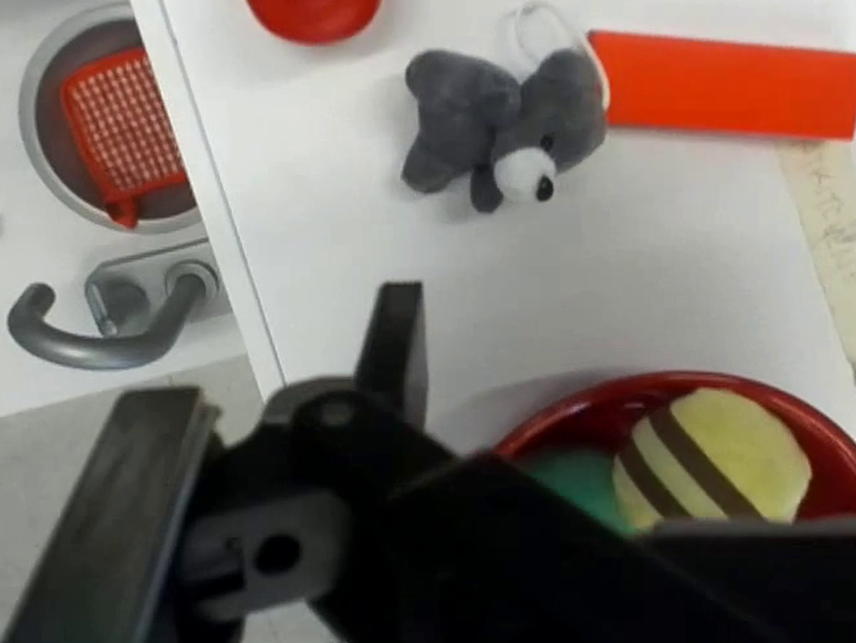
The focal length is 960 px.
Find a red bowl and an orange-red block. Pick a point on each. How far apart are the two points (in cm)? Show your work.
Red bowl: at (850, 454), depth ≈ 31.2 cm
Orange-red block: at (726, 88), depth ≈ 31.4 cm
Difference in the image plane ≈ 12.6 cm
Depth difference = 31.4 − 31.2 = 0.2 cm
Distance = √(difference in the image plane² + depth difference²) = √(12.6² + 0.2²) = 12.6 cm
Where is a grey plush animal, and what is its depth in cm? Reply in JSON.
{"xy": [467, 118], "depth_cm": 29.2}
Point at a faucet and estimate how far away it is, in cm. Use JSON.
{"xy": [102, 347], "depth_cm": 56.0}
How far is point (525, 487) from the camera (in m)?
0.094
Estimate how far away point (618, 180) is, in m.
0.334
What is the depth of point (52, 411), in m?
1.181
